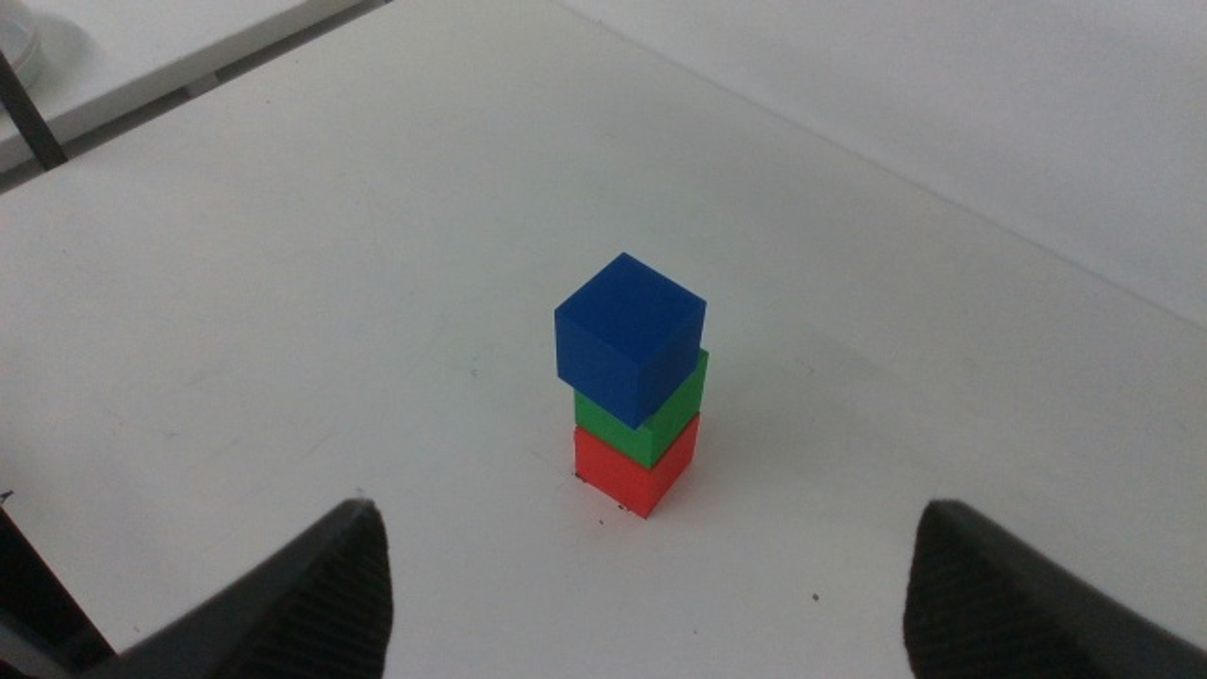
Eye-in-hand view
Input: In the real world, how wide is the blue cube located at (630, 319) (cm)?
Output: Looks like 6.8cm.
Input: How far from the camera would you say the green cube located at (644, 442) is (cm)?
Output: Depth: 41.9cm.
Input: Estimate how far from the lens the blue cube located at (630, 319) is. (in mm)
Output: Close to 373mm.
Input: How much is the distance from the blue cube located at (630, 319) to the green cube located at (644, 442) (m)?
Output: I'd say 0.075m.
